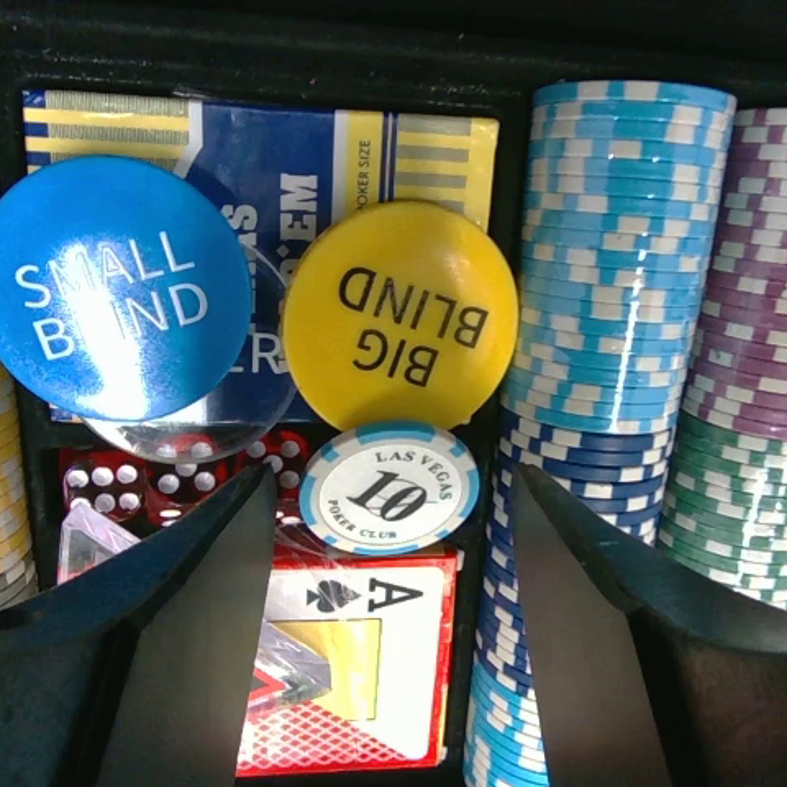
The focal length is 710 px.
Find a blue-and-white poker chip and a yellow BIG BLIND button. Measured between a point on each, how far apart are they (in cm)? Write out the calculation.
Blue-and-white poker chip: pixel (107, 271), depth ≈ 12.9 cm
Yellow BIG BLIND button: pixel (402, 312), depth ≈ 14.3 cm
Offset in the image plane ≈ 5.4 cm
Depth offset = 14.3 - 12.9 = 1.4 cm
Distance = √(offset in the image plane² + depth offset²) = √(5.4² + 1.4²) = 5.6 cm
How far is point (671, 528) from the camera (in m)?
0.173
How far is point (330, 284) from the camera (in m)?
0.137
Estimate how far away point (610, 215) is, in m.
0.133
